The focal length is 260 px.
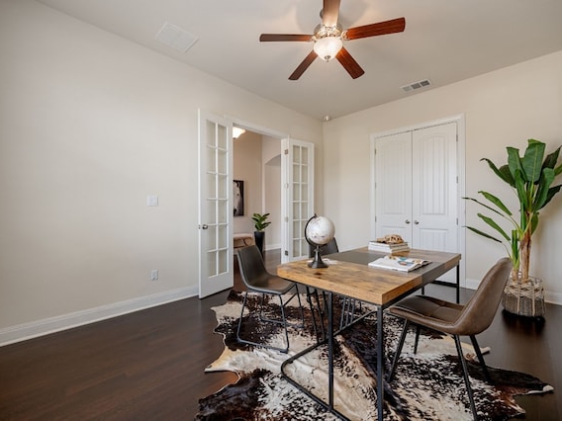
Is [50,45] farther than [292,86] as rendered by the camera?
No

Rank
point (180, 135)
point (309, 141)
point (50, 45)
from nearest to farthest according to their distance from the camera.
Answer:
1. point (50, 45)
2. point (180, 135)
3. point (309, 141)

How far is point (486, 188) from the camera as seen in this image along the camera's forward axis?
12.0 ft

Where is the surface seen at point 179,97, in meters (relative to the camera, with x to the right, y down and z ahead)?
(-1.29, -1.44, 3.24)

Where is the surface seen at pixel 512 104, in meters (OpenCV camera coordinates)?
(2.99, -1.38, 3.47)

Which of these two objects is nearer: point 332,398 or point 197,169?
point 332,398

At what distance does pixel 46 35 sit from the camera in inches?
90.2

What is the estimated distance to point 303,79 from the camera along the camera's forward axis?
145 inches

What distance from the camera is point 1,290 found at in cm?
210

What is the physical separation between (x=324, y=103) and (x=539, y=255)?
3646 millimetres

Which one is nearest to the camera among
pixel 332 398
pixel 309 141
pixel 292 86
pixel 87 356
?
pixel 332 398

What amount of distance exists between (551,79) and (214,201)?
4.40m

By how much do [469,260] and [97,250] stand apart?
4737mm

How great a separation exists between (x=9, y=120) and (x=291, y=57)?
2844 mm

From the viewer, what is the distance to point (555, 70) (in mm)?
3190

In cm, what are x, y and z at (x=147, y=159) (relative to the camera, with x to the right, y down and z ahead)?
(-156, -59, 297)

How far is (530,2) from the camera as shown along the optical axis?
237cm

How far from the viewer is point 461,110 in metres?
3.83

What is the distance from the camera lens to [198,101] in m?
3.43

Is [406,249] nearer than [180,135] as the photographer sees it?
Yes

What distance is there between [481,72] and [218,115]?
142 inches

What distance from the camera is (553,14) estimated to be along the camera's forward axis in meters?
2.54

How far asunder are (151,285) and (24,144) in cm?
182
